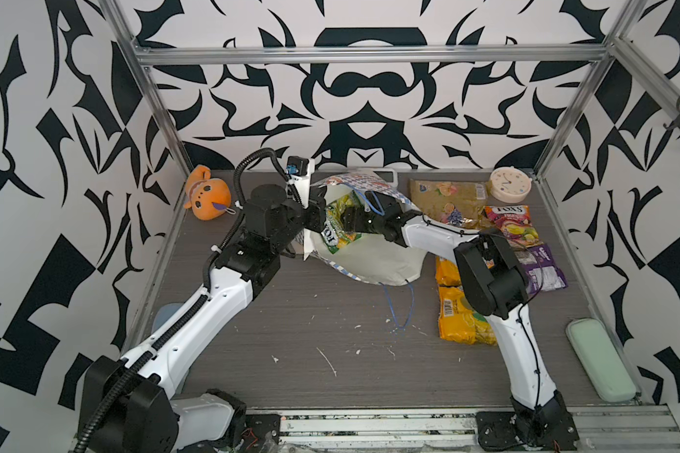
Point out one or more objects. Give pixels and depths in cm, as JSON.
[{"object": "Fox's fruits candy packet", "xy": [514, 220], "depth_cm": 107.1}, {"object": "aluminium base rail", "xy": [614, 432], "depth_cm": 77.6}, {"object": "green sponge block", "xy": [609, 375], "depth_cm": 79.3}, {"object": "pink round timer clock", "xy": [512, 185], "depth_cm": 116.9}, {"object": "orange plush toy", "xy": [209, 193], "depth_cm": 105.8}]
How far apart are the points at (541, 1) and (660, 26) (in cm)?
25.0
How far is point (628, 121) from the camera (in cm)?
90.3
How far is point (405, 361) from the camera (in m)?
0.85
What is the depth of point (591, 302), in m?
0.99
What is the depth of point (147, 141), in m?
1.05
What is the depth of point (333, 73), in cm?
102.6
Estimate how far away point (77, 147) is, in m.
0.78
